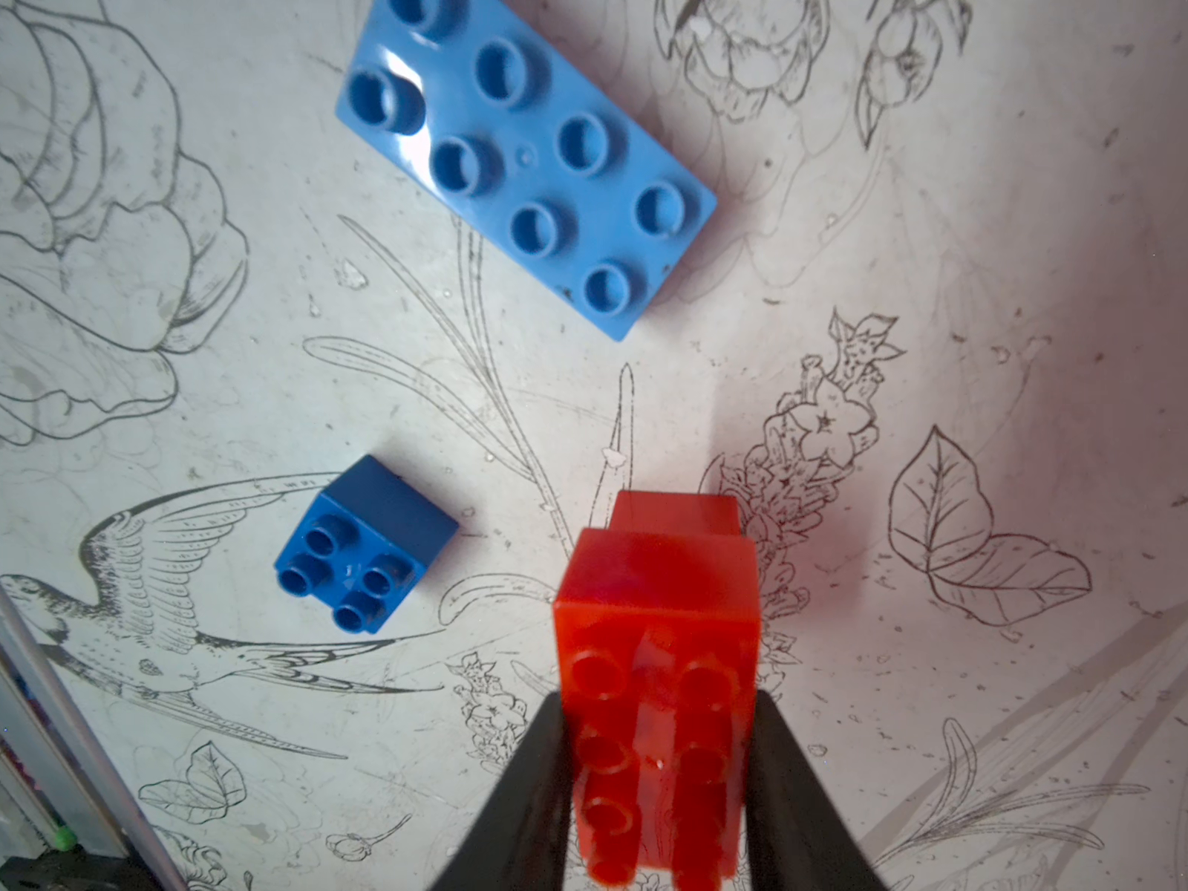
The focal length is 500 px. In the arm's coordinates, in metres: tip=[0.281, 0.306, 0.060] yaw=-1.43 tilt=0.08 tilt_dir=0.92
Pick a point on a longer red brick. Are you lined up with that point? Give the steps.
Longer red brick: at (653, 679)
Spot straight below the gripper: (658, 723)
Gap right in the picture ≈ 0.000 m
Gap up in the picture ≈ 0.020 m
Picture right, in the arm's axes = (cos(yaw), sin(yaw)) = (cos(-1.43), sin(-1.43)) = (0.140, -0.990)
Picture up, in the arm's axes = (-sin(yaw), cos(yaw)) = (0.990, 0.140)
Move = gap right * picture right + gap up * picture up = 0.000 * (0.140, -0.990) + 0.020 * (0.990, 0.140) = (0.020, 0.003) m
Target = tip + move = (0.281, 0.306) + (0.020, 0.003) = (0.301, 0.309) m
Distance to move = sqrt(0.020^2 + 0.003^2) = 0.02022 m
Lined up (within 0.02 m)? 0.02022 >= 0.02, so no
